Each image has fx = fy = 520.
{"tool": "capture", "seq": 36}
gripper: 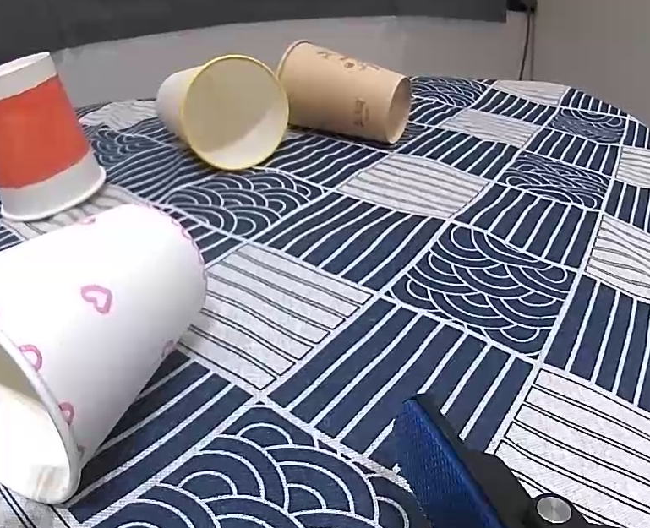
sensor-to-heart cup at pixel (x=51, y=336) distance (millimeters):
109
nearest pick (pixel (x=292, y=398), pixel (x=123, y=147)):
pixel (x=292, y=398)
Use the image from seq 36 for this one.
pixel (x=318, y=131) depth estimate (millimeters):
396
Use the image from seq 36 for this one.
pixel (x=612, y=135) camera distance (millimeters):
410
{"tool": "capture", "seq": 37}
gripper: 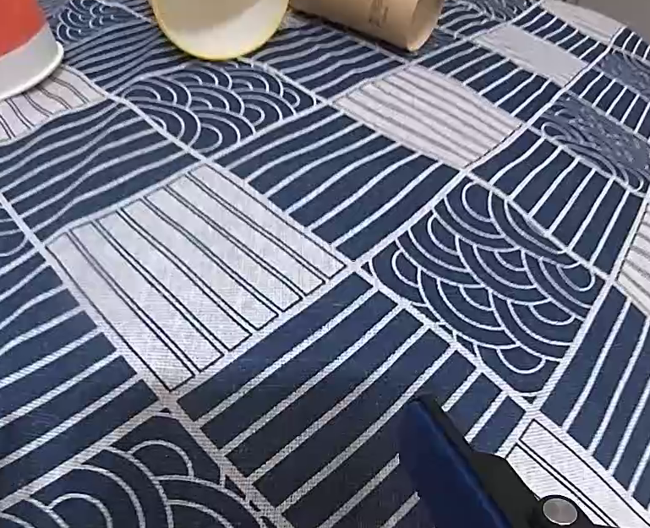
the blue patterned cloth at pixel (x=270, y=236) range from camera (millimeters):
178
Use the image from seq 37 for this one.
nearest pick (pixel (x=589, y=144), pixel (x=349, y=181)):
pixel (x=349, y=181)
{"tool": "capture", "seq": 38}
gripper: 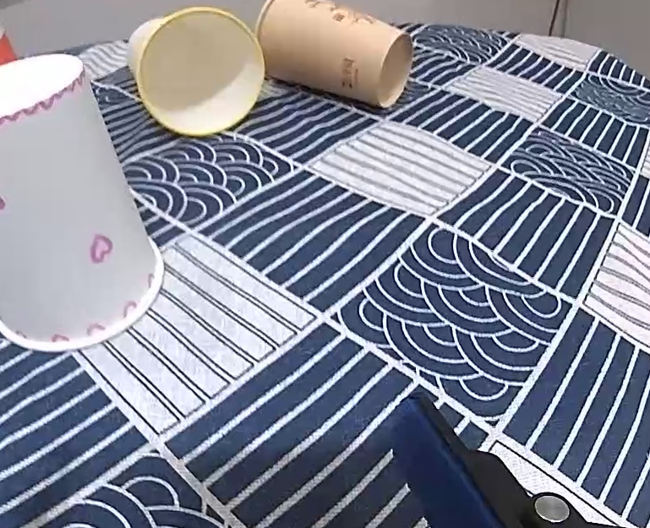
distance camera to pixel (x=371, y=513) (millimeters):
136
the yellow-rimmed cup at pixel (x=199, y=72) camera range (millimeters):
281
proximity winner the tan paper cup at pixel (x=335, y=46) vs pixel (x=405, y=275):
pixel (x=405, y=275)
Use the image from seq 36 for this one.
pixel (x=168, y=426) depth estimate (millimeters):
161
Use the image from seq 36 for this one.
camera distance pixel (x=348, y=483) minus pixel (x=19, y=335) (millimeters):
43
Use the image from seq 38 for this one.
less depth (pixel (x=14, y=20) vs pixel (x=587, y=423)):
pixel (x=587, y=423)
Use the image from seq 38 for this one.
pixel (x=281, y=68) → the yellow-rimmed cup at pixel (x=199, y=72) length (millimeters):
62
